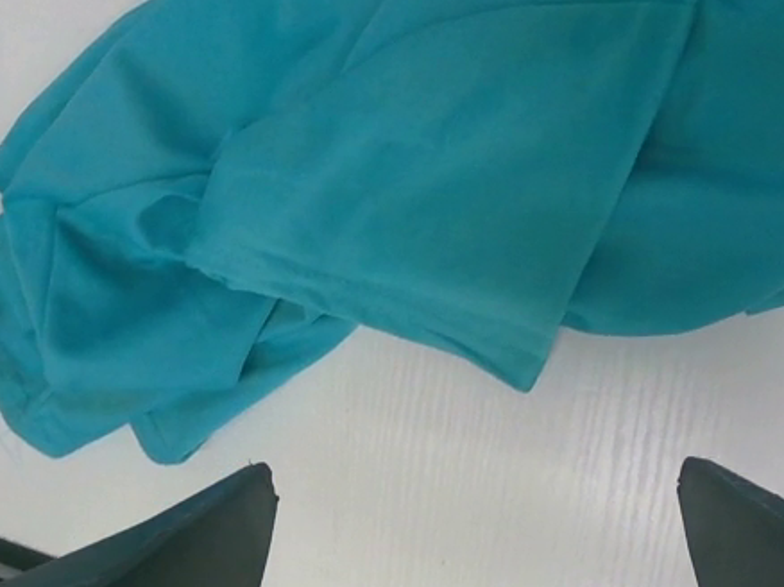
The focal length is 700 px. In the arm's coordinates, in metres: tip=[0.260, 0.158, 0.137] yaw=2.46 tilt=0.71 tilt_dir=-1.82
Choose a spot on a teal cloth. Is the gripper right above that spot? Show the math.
Teal cloth: at (444, 154)
Where the gripper would land: (592, 363)
Offset right in the picture ~ -0.043 m
Offset up in the picture ~ 0.073 m
Picture right, in the arm's axes = (cos(yaw), sin(yaw)) = (cos(2.46), sin(2.46)) = (-0.777, 0.630)
Picture up, in the arm's axes = (-sin(yaw), cos(yaw)) = (-0.630, -0.777)
Move = offset right * picture right + offset up * picture up = -0.043 * (-0.777, 0.630) + 0.073 * (-0.630, -0.777) = (-0.013, -0.084) m
New position = tip + move = (0.260, 0.158) + (-0.013, -0.084) = (0.247, 0.074) m
Length of the move = sqrt((-0.013)**2 + (-0.084)**2) = 0.085 m
Lined up (within 0.02 m)? 0.085 >= 0.02, so no
